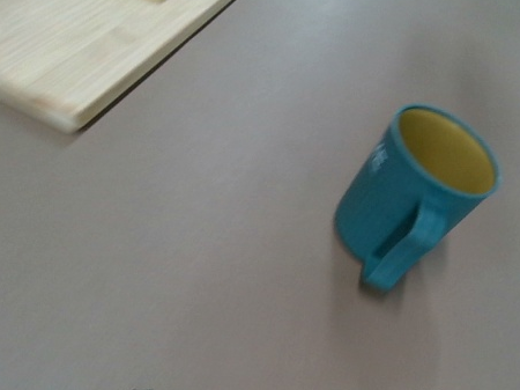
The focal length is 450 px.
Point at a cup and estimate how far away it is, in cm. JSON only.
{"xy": [403, 204], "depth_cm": 27.9}
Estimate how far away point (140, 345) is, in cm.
23.2
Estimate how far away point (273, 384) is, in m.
0.249
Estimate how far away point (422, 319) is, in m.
0.322
